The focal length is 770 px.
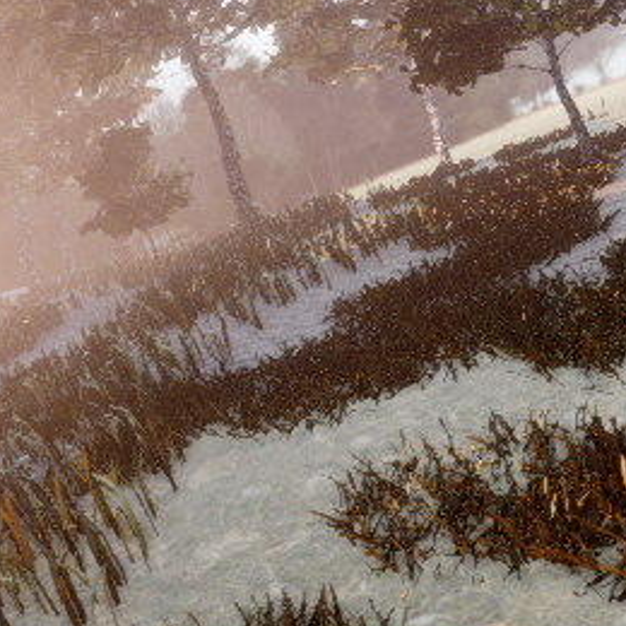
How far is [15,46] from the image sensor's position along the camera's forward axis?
33.3 m

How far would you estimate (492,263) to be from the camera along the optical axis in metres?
15.2

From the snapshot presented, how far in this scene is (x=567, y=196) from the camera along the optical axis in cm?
1801

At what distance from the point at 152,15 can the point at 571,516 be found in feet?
90.9

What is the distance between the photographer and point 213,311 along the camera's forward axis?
20.6 m

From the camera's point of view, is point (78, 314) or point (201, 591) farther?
point (78, 314)

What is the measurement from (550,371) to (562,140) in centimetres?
2270

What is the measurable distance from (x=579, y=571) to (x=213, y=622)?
299cm

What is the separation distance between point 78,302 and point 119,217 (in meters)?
9.28

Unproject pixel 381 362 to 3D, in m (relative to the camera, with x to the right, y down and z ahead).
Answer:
(0.88, 0.70, 12.15)

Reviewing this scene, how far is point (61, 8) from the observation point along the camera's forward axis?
25.7m

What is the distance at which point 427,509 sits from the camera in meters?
7.83

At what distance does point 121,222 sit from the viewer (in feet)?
129

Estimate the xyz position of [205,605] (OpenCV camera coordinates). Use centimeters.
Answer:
(-106, 272, 732)

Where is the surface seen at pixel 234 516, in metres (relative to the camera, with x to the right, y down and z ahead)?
(-0.97, 2.31, 9.01)

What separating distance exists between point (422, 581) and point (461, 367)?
490 centimetres

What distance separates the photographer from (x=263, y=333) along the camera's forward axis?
17533 millimetres

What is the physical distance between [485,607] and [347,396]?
4606 mm

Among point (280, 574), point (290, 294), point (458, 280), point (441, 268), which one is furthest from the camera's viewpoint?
point (290, 294)

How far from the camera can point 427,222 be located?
871 inches

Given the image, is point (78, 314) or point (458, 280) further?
point (78, 314)

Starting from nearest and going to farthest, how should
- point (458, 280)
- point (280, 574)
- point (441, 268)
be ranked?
point (280, 574) < point (458, 280) < point (441, 268)

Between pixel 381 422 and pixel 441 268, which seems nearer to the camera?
pixel 381 422
